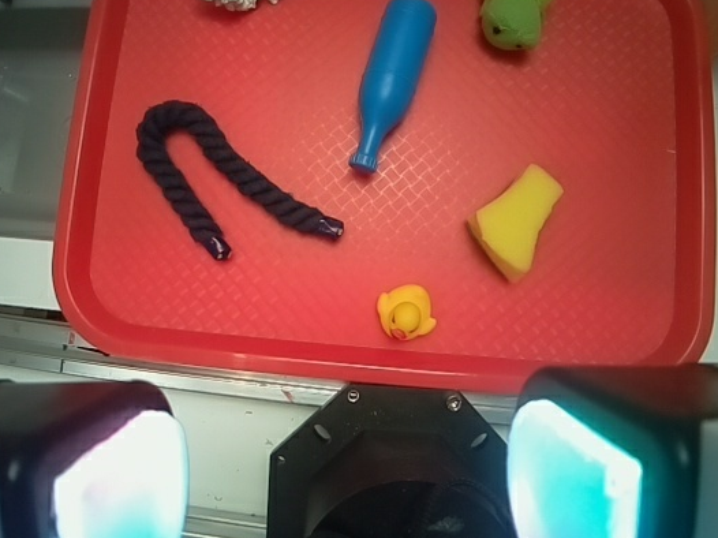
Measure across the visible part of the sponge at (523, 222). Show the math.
True size ≈ 6.2 cm
Endpoints: (485, 255), (561, 190)
Apparent size = √((561 - 485)² + (255 - 190)²) = 100 px
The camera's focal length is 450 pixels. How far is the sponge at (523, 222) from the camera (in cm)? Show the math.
Distance from the camera = focal length · true size / apparent size = 450 · 6.2 / 100 = 27.9 cm
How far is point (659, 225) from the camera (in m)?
0.283
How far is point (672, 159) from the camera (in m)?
0.287
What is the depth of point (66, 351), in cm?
29.2
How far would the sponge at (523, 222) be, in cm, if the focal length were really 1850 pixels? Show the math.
Distance from the camera = focal length · true size / apparent size = 1850 · 6.2 / 100 = 114.7 cm
